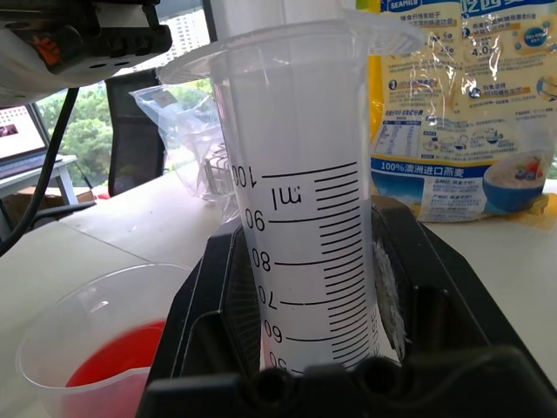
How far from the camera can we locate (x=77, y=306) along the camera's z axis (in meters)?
0.18

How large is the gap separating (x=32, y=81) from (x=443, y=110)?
0.32 m

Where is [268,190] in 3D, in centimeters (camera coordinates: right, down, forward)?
(-0.1, -0.4, 7.3)

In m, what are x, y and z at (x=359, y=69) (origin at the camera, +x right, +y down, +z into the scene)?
(0.018, -0.029, 0.071)

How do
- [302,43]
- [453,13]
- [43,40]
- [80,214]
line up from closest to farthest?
[302,43] → [43,40] → [453,13] → [80,214]

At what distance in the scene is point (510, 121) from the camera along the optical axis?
12.61 inches

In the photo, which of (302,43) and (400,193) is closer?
(302,43)

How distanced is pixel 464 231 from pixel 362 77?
346 mm

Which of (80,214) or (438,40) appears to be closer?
(438,40)

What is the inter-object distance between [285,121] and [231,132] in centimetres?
1.4

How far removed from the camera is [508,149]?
1.053 ft

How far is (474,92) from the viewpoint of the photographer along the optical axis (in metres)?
0.32

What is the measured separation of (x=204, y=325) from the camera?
6.2cm

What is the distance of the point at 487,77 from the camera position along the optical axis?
1.058 ft

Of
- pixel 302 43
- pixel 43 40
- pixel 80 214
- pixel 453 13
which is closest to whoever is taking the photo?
pixel 302 43

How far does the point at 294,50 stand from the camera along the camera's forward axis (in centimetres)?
6.6

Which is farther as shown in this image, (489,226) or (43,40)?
(489,226)

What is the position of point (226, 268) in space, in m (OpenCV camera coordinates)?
(-0.010, 0.013, 0.073)

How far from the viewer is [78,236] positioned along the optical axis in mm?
480

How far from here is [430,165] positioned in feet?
1.12

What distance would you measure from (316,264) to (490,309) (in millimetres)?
34

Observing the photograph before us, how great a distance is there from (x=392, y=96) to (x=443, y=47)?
2.43 inches

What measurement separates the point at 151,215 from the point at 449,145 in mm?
404
